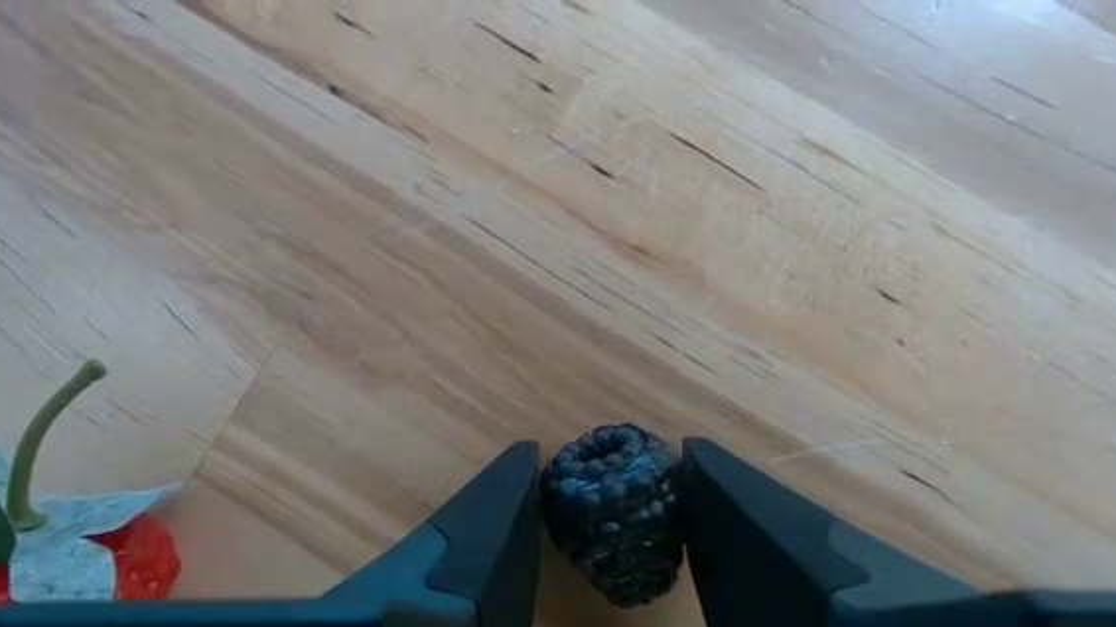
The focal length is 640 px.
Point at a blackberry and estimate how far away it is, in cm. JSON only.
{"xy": [608, 480], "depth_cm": 9.3}
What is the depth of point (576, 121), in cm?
12.0
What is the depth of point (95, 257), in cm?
11.3
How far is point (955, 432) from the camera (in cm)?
11.4
